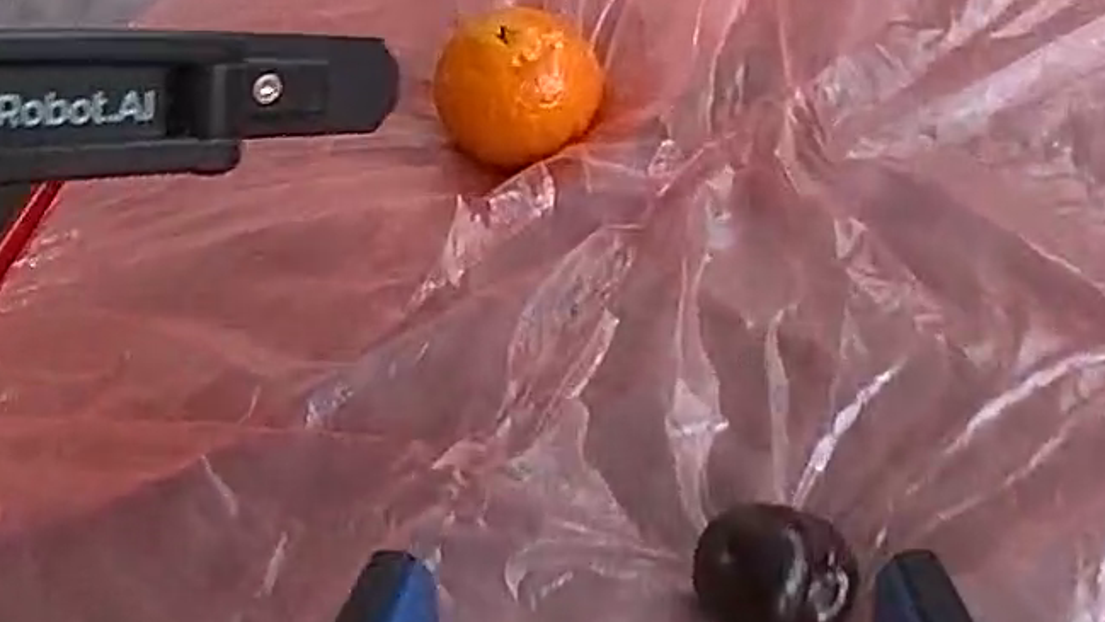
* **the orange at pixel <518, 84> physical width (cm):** 4.5
